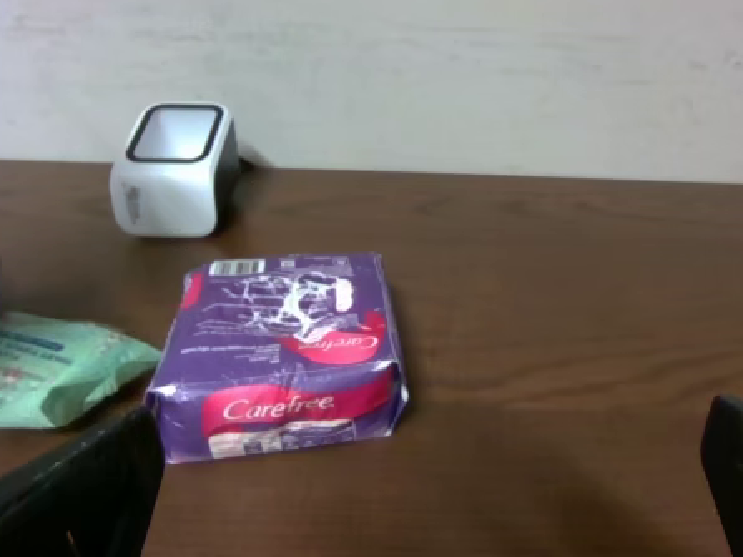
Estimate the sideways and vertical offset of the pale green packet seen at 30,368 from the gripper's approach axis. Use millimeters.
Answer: Shift 213 mm to the left and 105 mm down.
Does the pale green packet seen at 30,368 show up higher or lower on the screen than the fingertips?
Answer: The pale green packet seen at 30,368 is higher in the photo.
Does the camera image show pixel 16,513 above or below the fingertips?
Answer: Pixel 16,513 appears below the fingertips in the camera image.
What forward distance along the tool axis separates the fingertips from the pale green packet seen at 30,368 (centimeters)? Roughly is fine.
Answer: Still 16 cm.
